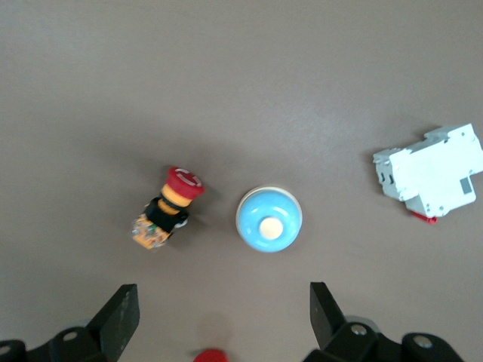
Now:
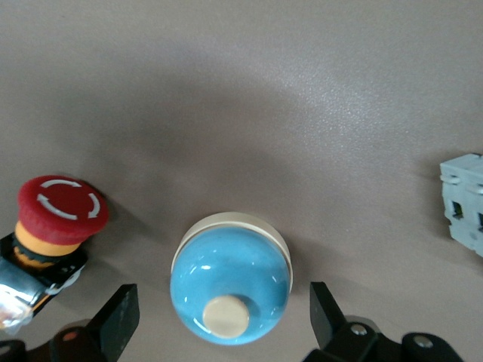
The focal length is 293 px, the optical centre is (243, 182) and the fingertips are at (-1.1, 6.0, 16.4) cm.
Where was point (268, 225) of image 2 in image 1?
[285, 190]
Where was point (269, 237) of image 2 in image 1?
[287, 194]
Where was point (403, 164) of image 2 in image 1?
[354, 156]
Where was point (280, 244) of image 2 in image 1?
[293, 198]
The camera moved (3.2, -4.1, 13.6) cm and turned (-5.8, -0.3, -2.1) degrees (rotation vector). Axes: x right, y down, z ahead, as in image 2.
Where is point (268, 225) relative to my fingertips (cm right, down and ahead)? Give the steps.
Match in image 1: (285, 190)
Lens distortion: small
Without the rotation = (285, 190) rotated by (5.8, 0.3, 2.1) degrees = (287, 162)
Shift in y = 162 - 225 = -63 px
Pixels from centre = 162 - 182 = -20 px
Depth = (focal length * move down - pixels from centre * move ahead) / shift = (293 * (-4.1) - (-20) * 13.6) / (-63) = (-1201.3 - (-272)) / (-63) = -929.3 / (-63) = 14.8 cm
Right of the camera = (x - centre x) * depth / focal length = (268 - 243) * 14.8 / 293 = 1.3 cm
Down from the camera = (y - centre y) * depth / focal length = (225 - 182) * 14.8 / 293 = 2.2 cm
Offset = (right, down, depth) - fingertips = (1.3, 2.2, 14.8) - (-1.1, 6.0, 16.4) = (2.4, -3.8, -1.6) cm
If I closed now, would that point be between the fingertips? no
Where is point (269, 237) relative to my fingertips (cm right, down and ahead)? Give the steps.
Match in image 1: (287, 194)
Lens distortion: small
Without the rotation = (287, 194) rotated by (5.8, 0.3, 2.1) degrees = (289, 166)
Shift in y = 166 - 237 = -71 px
Pixels from centre = 166 - 182 = -16 px
Depth = (focal length * move down - pixels from centre * move ahead) / shift = (293 * (-4.1) - (-16) * 13.6) / (-71) = (-1201.3 - (-217.6)) / (-71) = -983.7 / (-71) = 13.9 cm
Right of the camera = (x - centre x) * depth / focal length = (269 - 243) * 13.9 / 293 = 1.2 cm
Down from the camera = (y - centre y) * depth / focal length = (237 - 182) * 13.9 / 293 = 2.6 cm
Offset = (right, down, depth) - fingertips = (1.2, 2.6, 13.9) - (-1.1, 6.0, 16.4) = (2.3, -3.4, -2.5) cm
If I closed now, would that point be between the fingertips? no
